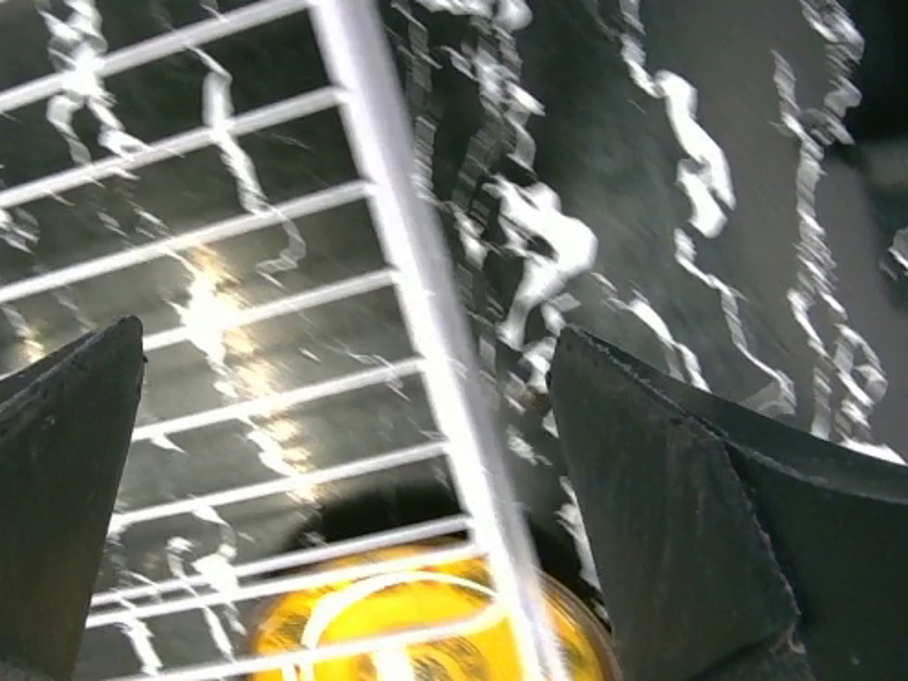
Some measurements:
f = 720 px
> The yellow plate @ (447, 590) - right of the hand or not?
Yes
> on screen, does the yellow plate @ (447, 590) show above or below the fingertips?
Below
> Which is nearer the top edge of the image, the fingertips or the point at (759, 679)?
The fingertips
